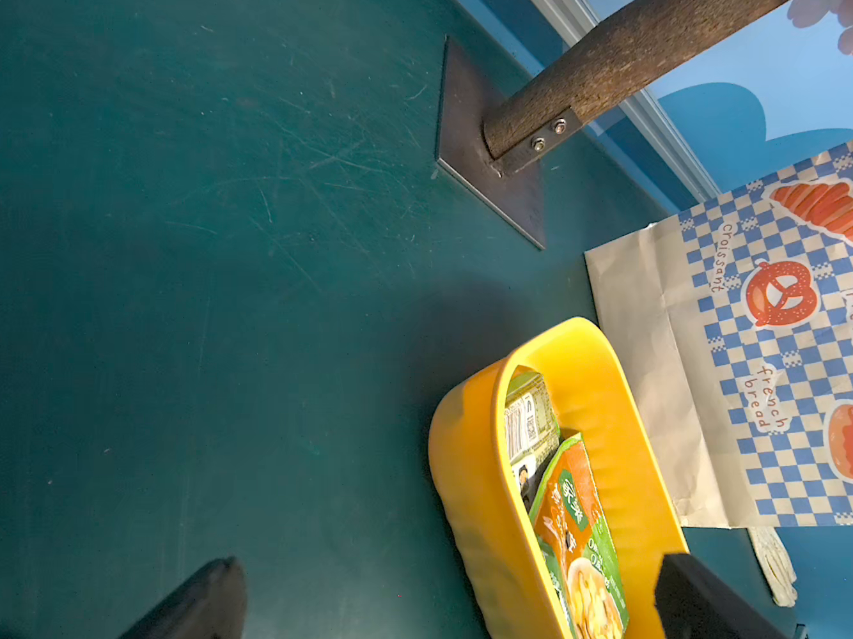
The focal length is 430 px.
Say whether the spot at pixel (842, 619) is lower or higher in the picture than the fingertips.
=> In the picture, the spot at pixel (842, 619) appears lower than the fingertips.
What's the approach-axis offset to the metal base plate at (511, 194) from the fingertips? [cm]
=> Still 31.0 centimeters.
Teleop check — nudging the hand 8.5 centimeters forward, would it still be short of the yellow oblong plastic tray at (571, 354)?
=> Yes.
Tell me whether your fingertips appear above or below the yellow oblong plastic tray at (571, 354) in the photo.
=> In the photo, the fingertips are below the yellow oblong plastic tray at (571, 354).
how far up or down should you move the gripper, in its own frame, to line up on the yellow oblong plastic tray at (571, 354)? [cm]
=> The up/down move of the end effector in its own frame that lines it up with the yellow oblong plastic tray at (571, 354) is 7.0 centimeters down.
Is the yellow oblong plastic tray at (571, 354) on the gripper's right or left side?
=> It's right for the yellow oblong plastic tray at (571, 354).
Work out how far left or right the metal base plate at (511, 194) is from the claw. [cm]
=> I'd say 4.8 centimeters right.
